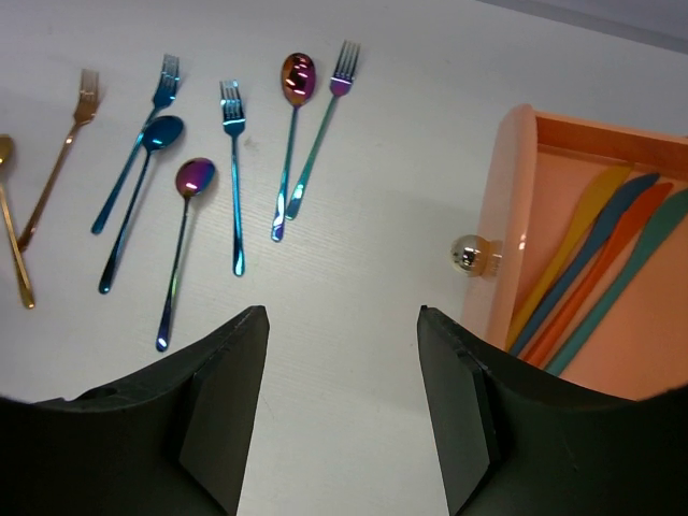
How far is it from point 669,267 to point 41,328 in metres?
0.525

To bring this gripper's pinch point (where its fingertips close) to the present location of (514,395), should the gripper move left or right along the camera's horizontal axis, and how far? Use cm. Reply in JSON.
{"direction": "right", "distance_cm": 2.8}

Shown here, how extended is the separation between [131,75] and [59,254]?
0.217 meters

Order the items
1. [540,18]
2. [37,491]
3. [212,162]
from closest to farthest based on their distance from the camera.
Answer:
1. [37,491]
2. [212,162]
3. [540,18]

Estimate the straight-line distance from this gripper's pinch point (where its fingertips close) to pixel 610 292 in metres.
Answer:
0.177

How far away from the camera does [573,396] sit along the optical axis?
6.8 cm

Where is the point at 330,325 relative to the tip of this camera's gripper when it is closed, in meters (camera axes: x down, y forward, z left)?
(0.046, 0.266, 0.010)

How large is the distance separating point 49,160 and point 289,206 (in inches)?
10.75

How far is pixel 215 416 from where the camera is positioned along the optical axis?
0.303ft

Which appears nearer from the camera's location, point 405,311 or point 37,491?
point 37,491

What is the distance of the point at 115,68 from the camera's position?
48.4cm

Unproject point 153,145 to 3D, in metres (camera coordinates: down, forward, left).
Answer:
(-0.117, 0.446, 0.198)

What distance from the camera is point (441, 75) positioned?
1.548ft

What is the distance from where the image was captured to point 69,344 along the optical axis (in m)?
0.417

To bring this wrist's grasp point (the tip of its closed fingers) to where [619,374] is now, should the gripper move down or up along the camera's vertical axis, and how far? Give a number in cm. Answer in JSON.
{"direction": "down", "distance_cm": 4.5}

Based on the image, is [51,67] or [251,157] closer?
[251,157]

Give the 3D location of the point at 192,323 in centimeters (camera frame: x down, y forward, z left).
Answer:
(6.6, 41.8, 14.6)

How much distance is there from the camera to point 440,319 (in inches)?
4.86

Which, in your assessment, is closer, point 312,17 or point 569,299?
point 569,299

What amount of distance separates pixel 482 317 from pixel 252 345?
0.388ft

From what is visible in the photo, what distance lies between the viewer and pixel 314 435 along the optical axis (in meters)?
0.392

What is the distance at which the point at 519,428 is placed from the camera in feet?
0.204

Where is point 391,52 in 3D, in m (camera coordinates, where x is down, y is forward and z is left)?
(-0.233, 0.480, -0.059)

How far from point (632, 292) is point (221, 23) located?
496mm

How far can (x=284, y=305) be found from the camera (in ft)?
1.378

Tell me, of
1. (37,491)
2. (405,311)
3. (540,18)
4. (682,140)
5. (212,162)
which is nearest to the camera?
(37,491)

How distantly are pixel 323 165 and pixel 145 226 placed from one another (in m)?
0.197
